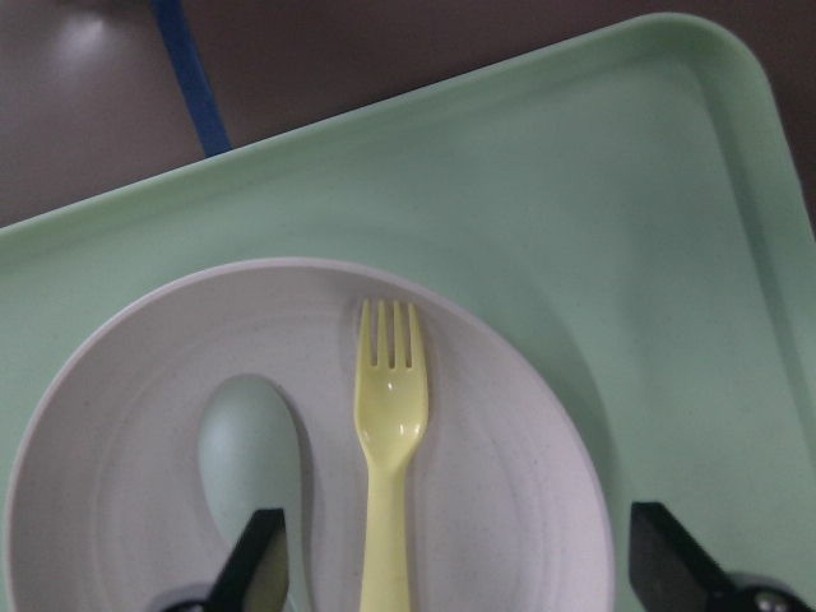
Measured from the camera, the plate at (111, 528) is 21.0 centimeters away.
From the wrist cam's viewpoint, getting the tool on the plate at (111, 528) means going down.
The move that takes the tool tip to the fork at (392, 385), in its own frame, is 1.9 centimeters to the left, 2.8 centimeters up and 4.0 centimeters forward.
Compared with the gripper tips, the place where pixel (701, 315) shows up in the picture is higher.
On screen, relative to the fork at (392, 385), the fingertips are lower.
